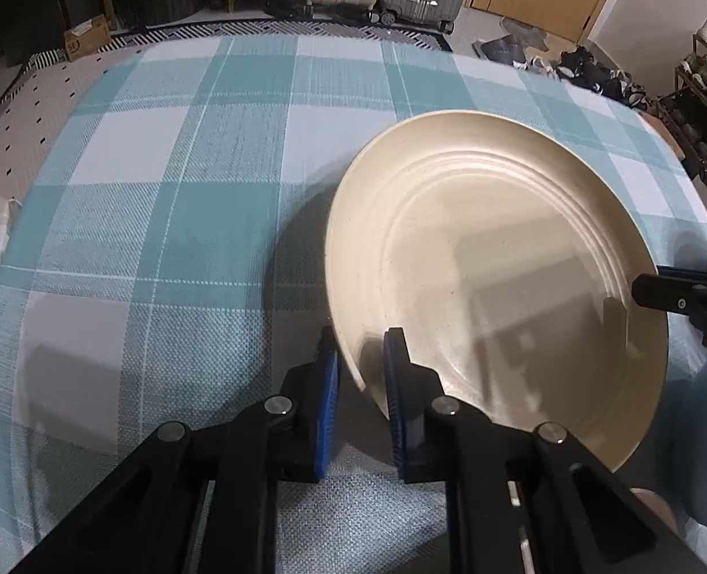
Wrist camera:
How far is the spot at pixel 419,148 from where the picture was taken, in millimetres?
about 171 mm
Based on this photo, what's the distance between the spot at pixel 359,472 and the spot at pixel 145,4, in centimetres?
about 164.2 cm
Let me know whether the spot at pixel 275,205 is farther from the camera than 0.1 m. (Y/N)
Y
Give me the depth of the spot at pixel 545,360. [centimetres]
about 15.4 cm
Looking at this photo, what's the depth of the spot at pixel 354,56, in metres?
about 0.253 m
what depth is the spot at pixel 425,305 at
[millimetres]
about 155 mm
